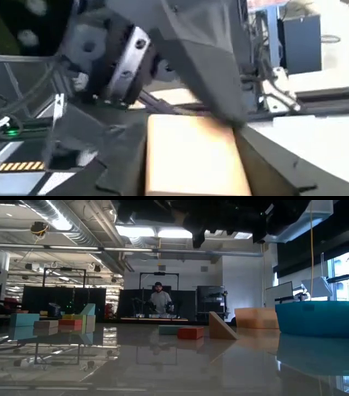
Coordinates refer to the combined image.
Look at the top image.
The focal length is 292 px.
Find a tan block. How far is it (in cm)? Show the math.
Location: (194, 183)
Edge pixels: (145, 178), (248, 185)
Apparent size = √((248 − 145)² + (185 − 178)²) = 103 px
True size ≈ 2.9 cm
Distance from the camera = focal length × true size / apparent size = 292 × 2.9 / 103 = 8.2 cm
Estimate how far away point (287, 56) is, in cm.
176.3
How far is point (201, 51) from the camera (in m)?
0.108
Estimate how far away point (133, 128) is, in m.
0.096
